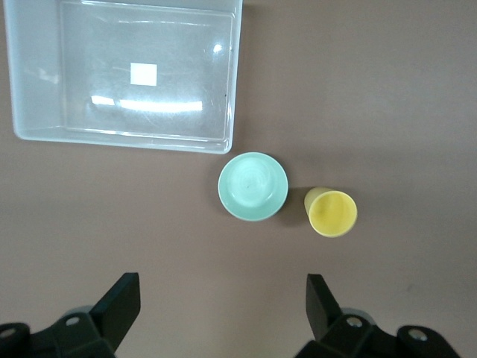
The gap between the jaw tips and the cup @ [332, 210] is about 403 mm.
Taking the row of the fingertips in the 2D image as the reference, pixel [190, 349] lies below it.
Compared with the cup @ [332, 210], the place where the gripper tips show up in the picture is lower.
